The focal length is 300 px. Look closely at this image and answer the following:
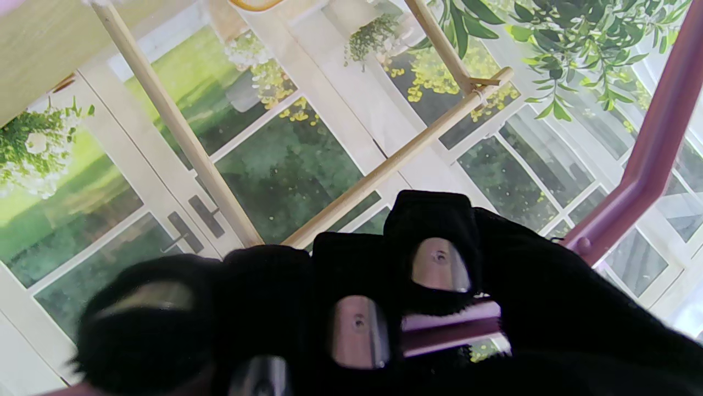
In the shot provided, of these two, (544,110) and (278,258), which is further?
(544,110)

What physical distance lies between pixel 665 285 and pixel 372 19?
658 mm

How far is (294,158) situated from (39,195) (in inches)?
16.09

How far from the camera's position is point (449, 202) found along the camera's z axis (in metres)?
0.094

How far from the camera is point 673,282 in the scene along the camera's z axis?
1.598 feet

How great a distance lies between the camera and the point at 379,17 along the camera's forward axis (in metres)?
0.504

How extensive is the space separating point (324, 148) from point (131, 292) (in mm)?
435

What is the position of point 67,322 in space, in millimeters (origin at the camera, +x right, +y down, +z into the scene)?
(-438, 197, 475)

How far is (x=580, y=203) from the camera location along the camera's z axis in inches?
19.42

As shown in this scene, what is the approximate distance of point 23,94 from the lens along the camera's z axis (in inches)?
16.07

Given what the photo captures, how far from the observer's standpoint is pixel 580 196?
49.5cm

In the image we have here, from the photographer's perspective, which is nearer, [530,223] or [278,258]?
[278,258]

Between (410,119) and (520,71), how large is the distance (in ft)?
0.731

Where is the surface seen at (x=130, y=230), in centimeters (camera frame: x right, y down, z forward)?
(-33.7, 4.9, 48.2)

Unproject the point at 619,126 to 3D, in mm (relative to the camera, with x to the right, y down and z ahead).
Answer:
(490, -129, 519)

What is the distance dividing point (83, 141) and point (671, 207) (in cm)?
97.4

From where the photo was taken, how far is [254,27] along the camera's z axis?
1.597 feet

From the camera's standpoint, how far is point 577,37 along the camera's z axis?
1.754 ft

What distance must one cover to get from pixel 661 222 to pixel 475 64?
40.6 cm

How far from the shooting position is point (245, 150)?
486 millimetres

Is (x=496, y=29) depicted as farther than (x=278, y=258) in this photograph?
Yes
